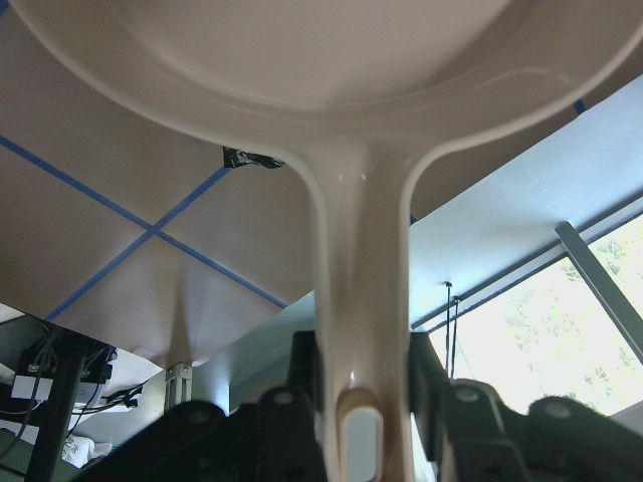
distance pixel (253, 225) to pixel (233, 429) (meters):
0.50
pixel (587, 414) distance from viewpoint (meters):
0.10
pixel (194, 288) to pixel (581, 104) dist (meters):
0.54
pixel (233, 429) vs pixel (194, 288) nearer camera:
pixel (233, 429)
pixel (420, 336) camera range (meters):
0.15
